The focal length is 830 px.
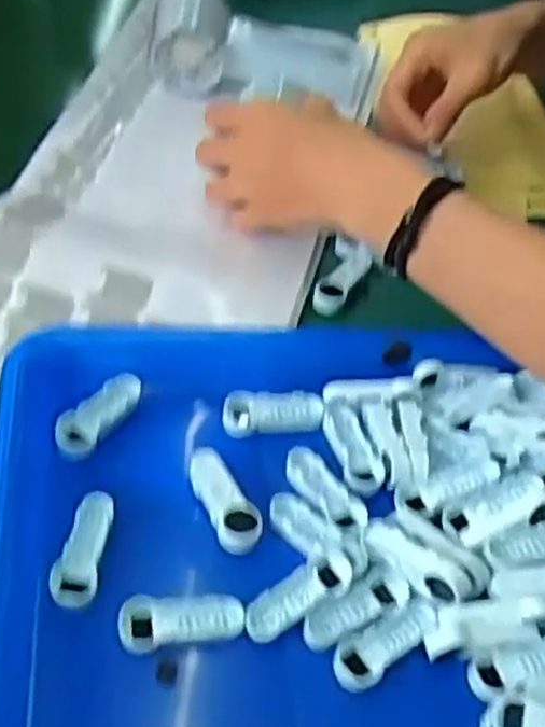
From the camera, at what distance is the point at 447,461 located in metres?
0.40

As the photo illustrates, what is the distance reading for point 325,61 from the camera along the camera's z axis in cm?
60.5

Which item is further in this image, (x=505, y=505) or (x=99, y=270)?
(x=99, y=270)

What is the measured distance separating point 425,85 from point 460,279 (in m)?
0.21

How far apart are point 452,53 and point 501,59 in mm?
36

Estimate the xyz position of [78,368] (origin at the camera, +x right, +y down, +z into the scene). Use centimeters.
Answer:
(-9.3, 0.3, 39.9)

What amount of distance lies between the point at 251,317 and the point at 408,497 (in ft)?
0.52

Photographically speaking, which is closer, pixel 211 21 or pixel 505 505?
pixel 505 505

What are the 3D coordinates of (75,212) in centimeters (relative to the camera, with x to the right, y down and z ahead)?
(-11.6, -8.8, 49.9)

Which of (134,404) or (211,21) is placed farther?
(211,21)

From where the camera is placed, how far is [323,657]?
0.34 metres

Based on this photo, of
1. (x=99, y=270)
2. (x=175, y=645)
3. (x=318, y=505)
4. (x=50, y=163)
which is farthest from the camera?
(x=50, y=163)

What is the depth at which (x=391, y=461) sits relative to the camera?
15.83 inches

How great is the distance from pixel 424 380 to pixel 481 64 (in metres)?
0.25

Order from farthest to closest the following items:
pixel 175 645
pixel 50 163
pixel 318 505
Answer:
pixel 50 163 > pixel 318 505 > pixel 175 645

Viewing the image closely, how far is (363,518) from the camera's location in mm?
383

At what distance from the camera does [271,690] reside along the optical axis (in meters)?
0.33

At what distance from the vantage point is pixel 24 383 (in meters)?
0.38

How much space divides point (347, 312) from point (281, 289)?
43mm

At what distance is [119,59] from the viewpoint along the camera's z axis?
63.8 cm

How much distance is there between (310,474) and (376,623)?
7.8 centimetres

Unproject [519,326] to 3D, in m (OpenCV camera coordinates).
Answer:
(0.115, -0.016, 0.393)

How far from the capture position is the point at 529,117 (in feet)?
2.13
